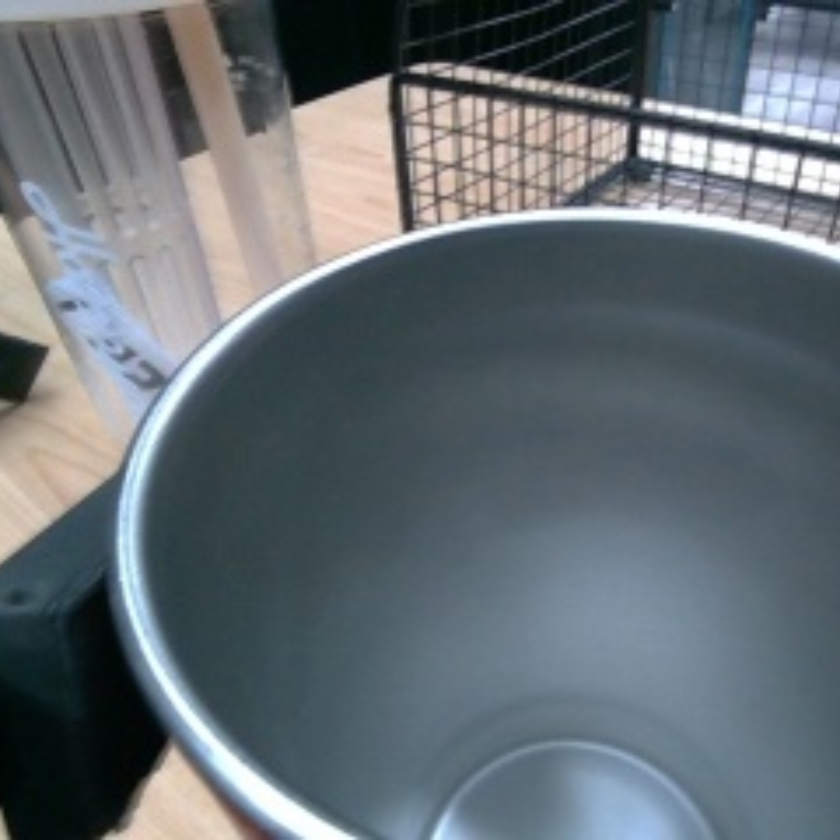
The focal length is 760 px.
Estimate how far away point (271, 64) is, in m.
0.177
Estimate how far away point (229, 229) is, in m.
0.180
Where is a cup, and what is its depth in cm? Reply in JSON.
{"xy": [117, 96], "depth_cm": 15.3}
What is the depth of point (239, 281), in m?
0.188
